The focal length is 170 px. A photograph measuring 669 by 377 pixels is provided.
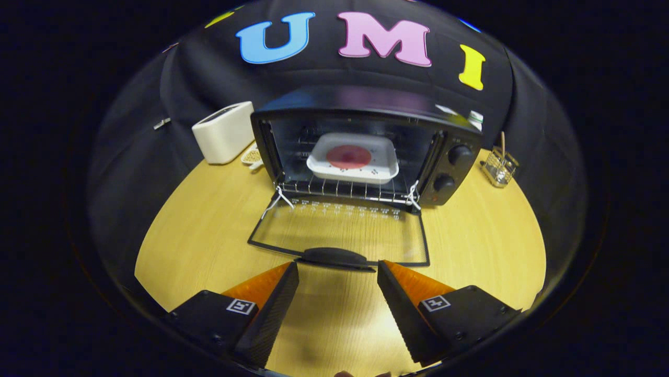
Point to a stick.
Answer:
(503, 144)

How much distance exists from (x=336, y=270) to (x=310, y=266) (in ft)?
0.132

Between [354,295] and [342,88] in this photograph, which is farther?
[342,88]

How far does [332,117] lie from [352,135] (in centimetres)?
14.1

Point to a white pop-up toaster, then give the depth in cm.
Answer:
[223, 132], 34.1 cm

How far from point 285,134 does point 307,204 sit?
15.1 centimetres

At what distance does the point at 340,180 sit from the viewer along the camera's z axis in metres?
0.278

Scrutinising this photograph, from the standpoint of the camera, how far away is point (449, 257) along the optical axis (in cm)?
23.7

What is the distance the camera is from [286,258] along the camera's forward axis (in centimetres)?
24.2

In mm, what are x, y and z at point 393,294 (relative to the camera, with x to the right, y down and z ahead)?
(38, 79, 97)

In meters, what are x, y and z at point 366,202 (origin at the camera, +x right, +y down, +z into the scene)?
(0.053, 0.015, 0.322)

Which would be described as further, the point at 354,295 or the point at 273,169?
the point at 273,169

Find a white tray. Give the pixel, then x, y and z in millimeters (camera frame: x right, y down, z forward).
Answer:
[319,163], at (-31, -58, 265)

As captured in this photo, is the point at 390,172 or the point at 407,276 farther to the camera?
the point at 390,172

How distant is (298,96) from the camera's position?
22.4 cm

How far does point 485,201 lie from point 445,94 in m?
0.516

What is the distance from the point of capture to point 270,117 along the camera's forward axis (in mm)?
182

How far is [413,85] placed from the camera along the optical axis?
47.3 cm

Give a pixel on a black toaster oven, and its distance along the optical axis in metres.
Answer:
(366, 152), 0.286 metres

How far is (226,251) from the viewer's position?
9.49 inches

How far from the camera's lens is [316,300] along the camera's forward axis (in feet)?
0.649
